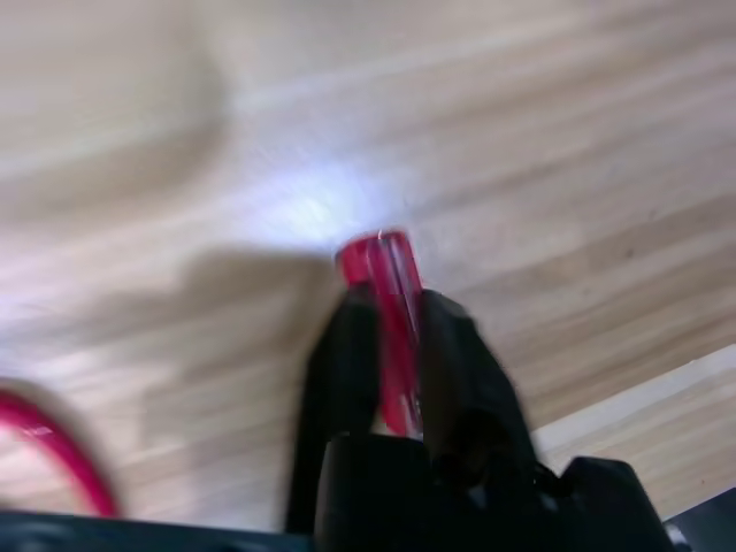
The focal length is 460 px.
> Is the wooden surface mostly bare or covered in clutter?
The wooden surface is mostly bare.
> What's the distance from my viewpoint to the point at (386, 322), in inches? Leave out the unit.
5
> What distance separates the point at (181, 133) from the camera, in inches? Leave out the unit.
6
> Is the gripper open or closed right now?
It is closed around a shiny red object.
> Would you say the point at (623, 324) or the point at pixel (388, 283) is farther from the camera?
point at (623, 324)
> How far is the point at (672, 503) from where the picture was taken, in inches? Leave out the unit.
6
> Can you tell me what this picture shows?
A black gripper holds a shiny red object over a light wood-grain surface, with part of a curved red item visible at the lower left.
